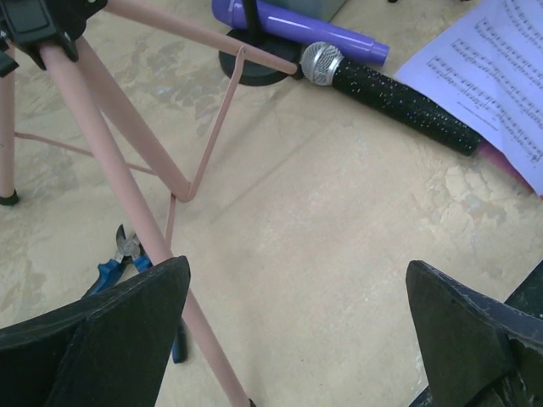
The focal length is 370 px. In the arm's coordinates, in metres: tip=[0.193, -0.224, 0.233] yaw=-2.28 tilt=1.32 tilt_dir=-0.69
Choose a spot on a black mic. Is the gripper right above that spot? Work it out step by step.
Black mic: at (332, 69)
Going straight down, the gripper lands at: (316, 339)
Offset right in the image ≈ 0.019 m
Offset up in the image ≈ 0.299 m
Image right, in the arm's axes = (cos(yaw), sin(yaw)) = (cos(-2.28), sin(-2.28)) = (-0.651, -0.759)
Image up, in the arm's axes = (-sin(yaw), cos(yaw)) = (0.759, -0.651)
Move = offset right * image right + offset up * image up = 0.019 * (-0.651, -0.759) + 0.299 * (0.759, -0.651) = (0.215, -0.209) m
Target = tip + move = (0.193, -0.224) + (0.215, -0.209) = (0.408, -0.433) m
Distance to move = sqrt(0.215^2 + (-0.209)^2) = 0.300 m
Lined up (within 0.02 m)? 0.300 >= 0.02, so no
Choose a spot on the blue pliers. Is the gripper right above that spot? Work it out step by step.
Blue pliers: at (129, 249)
Going straight down, the gripper lands at: (316, 339)
Offset right in the image ≈ -0.189 m
Offset up in the image ≈ 0.082 m
Image right, in the arm's axes = (cos(yaw), sin(yaw)) = (cos(-2.28), sin(-2.28)) = (-0.651, -0.759)
Image up, in the arm's axes = (-sin(yaw), cos(yaw)) = (0.759, -0.651)
Move = offset right * image right + offset up * image up = -0.189 * (-0.651, -0.759) + 0.082 * (0.759, -0.651) = (0.185, 0.090) m
Target = tip + move = (0.193, -0.224) + (0.185, 0.090) = (0.378, -0.134) m
Distance to move = sqrt(0.185^2 + 0.090^2) = 0.206 m
Lined up (within 0.02 m)? 0.206 >= 0.02, so no
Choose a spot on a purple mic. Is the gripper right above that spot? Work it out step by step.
Purple mic: at (284, 23)
Going straight down, the gripper lands at: (316, 339)
Offset right in the image ≈ -0.039 m
Offset up in the image ≈ 0.368 m
Image right, in the arm's axes = (cos(yaw), sin(yaw)) = (cos(-2.28), sin(-2.28)) = (-0.651, -0.759)
Image up, in the arm's axes = (-sin(yaw), cos(yaw)) = (0.759, -0.651)
Move = offset right * image right + offset up * image up = -0.039 * (-0.651, -0.759) + 0.368 * (0.759, -0.651) = (0.305, -0.210) m
Target = tip + move = (0.193, -0.224) + (0.305, -0.210) = (0.498, -0.434) m
Distance to move = sqrt(0.305^2 + (-0.210)^2) = 0.370 m
Lined up (within 0.02 m)? 0.370 >= 0.02, so no
